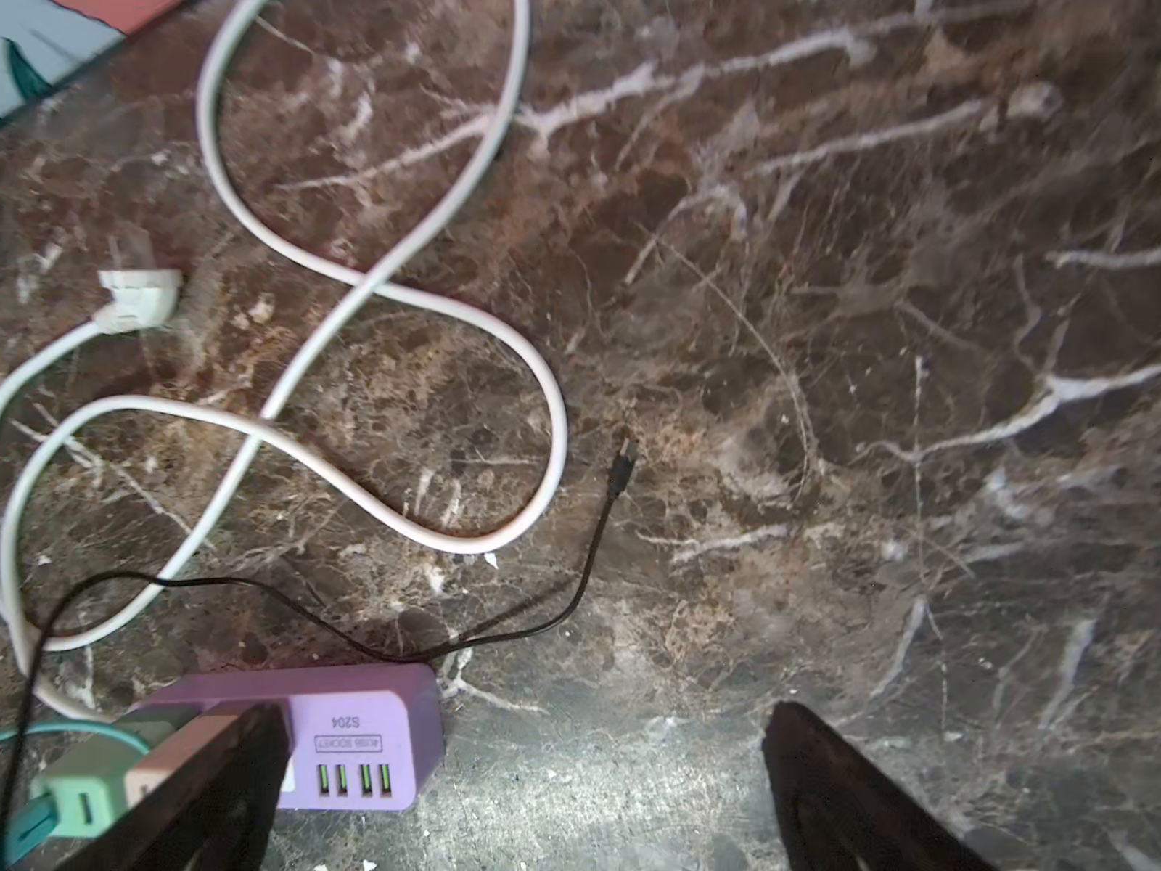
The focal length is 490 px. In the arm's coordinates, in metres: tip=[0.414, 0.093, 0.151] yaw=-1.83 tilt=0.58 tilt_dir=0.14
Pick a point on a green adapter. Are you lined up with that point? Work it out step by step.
Green adapter: pixel (80, 778)
Going straight down, the gripper lands at: (596, 586)
Offset right in the image ≈ -0.196 m
Offset up in the image ≈ -0.067 m
Image right, in the arm's axes = (cos(yaw), sin(yaw)) = (cos(-1.83), sin(-1.83)) = (-0.256, -0.967)
Image up, in the arm's axes = (-sin(yaw), cos(yaw)) = (0.967, -0.256)
Move = offset right * image right + offset up * image up = -0.196 * (-0.256, -0.967) + (-0.067) * (0.967, -0.256) = (-0.015, 0.207) m
New position = tip + move = (0.414, 0.093) + (-0.015, 0.207) = (0.399, 0.300) m
Distance to move = sqrt((-0.015)^2 + 0.207^2) = 0.208 m
Lined up (within 0.02 m)? 0.208 >= 0.02, so no
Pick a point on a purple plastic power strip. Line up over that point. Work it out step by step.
Purple plastic power strip: pixel (366, 712)
Going straight down, the gripper lands at: (596, 586)
Offset right in the image ≈ -0.098 m
Offset up in the image ≈ -0.051 m
Image right, in the arm's axes = (cos(yaw), sin(yaw)) = (cos(-1.83), sin(-1.83)) = (-0.256, -0.967)
Image up, in the arm's axes = (-sin(yaw), cos(yaw)) = (0.967, -0.256)
Move = offset right * image right + offset up * image up = -0.098 * (-0.256, -0.967) + (-0.051) * (0.967, -0.256) = (-0.024, 0.108) m
New position = tip + move = (0.414, 0.093) + (-0.024, 0.108) = (0.390, 0.201) m
Distance to move = sqrt((-0.024)^2 + 0.108^2) = 0.111 m
Lined up already (within 0.02 m)? 0.111 >= 0.02, so no
